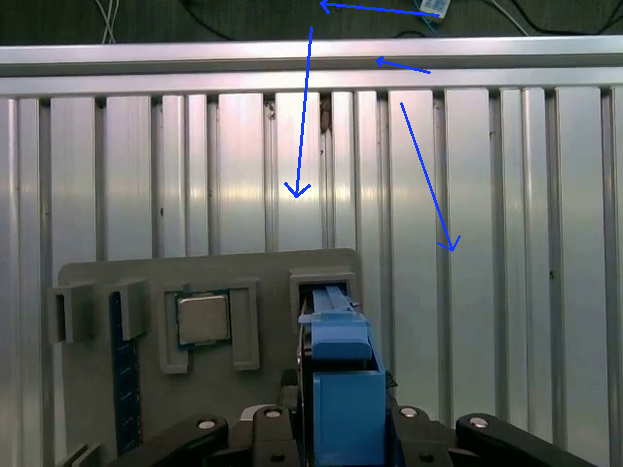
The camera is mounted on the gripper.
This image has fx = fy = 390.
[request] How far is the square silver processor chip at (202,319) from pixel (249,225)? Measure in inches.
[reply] 2.8
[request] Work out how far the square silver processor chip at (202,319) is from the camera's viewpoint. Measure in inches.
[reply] 9.9
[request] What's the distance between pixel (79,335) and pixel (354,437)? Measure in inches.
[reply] 8.2
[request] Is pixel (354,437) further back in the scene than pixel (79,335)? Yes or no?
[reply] no
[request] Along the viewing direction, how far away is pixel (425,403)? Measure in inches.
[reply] 10.6
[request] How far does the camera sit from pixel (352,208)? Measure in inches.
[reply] 10.7
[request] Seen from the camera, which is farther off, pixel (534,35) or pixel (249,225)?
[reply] pixel (534,35)
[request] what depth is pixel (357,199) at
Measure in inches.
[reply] 10.8
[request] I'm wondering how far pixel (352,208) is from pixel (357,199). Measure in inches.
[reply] 0.3
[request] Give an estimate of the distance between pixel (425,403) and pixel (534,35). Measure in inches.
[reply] 49.7
